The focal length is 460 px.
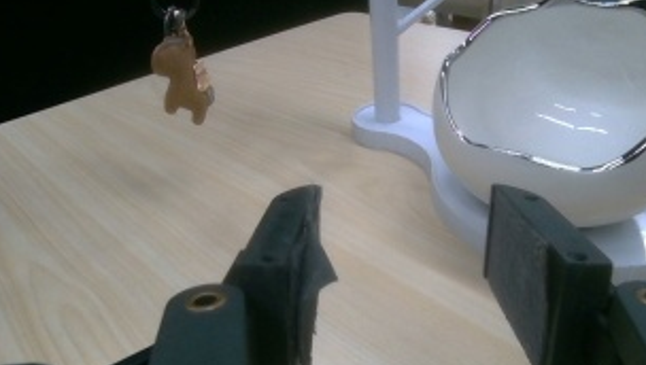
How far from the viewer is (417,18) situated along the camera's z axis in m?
0.322

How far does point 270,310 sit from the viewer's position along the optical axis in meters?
0.073

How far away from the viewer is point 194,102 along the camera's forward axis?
28.1cm

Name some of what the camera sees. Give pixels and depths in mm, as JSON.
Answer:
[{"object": "bowl", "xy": [579, 96], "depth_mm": 266}, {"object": "hanging charm", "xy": [179, 73], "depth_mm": 271}]

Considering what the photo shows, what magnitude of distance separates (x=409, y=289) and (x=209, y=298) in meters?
0.178

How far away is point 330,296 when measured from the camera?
0.235 metres

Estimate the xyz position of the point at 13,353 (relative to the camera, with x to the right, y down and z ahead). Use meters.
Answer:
(-0.144, 0.080, 0.227)

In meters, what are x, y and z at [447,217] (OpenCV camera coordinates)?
(0.074, 0.021, 0.268)

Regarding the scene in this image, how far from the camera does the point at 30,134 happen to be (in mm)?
428

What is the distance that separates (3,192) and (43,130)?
0.326 feet

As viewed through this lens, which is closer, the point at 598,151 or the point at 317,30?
the point at 598,151

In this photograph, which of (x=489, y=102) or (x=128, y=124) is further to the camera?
(x=128, y=124)

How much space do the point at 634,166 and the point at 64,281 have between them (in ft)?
0.951

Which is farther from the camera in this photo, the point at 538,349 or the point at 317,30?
the point at 317,30

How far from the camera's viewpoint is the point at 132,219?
12.09 inches

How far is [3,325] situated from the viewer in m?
0.242

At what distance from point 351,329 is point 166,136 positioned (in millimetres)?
260

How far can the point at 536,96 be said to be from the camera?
27.3cm
